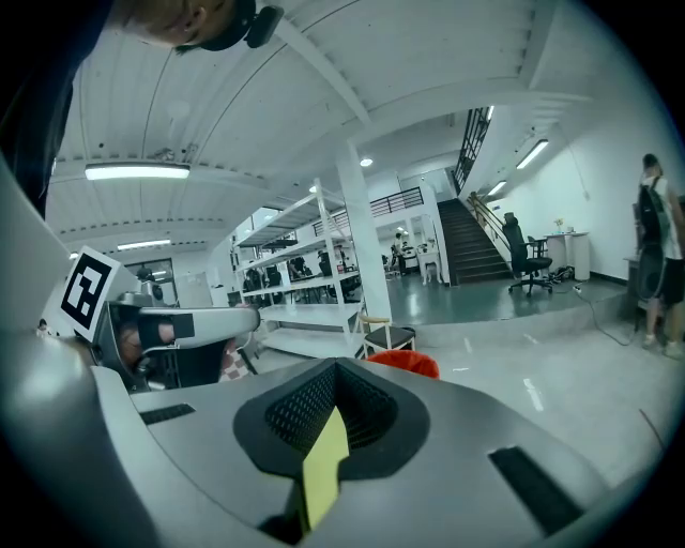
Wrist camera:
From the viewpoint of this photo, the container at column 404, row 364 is 35 cm away.
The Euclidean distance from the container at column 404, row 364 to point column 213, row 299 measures 517 cm.
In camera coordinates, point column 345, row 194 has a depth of 170 cm.
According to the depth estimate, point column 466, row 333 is 139 cm from the camera.
